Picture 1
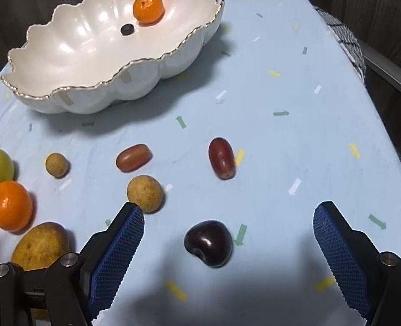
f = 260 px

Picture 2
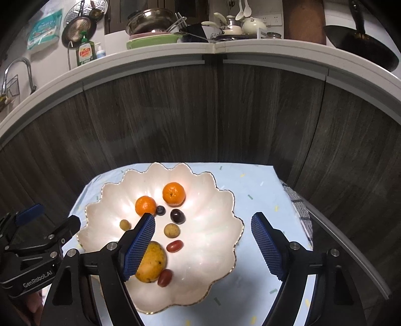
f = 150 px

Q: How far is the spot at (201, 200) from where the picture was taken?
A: 30.3 cm.
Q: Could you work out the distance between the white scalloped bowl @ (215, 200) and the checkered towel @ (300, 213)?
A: 19.6 cm.
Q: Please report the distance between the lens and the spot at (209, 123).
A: 59.1 cm.
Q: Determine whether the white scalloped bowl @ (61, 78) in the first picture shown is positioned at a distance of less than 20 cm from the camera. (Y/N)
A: N.
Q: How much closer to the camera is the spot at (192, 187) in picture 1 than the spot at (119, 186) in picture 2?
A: 10.0 cm.
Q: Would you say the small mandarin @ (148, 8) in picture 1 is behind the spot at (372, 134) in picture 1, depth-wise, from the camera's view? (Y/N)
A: Y.
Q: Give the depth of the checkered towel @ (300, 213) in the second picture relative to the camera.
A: 28.4 cm.
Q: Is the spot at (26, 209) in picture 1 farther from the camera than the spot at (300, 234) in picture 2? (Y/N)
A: N.
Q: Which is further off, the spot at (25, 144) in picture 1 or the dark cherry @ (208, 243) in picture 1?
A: The spot at (25, 144) in picture 1.
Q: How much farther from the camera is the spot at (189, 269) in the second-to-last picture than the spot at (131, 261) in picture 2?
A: 9.4 cm.
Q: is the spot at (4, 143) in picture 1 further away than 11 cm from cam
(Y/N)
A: Y.
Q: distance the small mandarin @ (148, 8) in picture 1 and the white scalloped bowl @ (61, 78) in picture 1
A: 15.4 cm.
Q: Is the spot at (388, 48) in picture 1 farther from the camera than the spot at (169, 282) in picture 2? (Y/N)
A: Y.
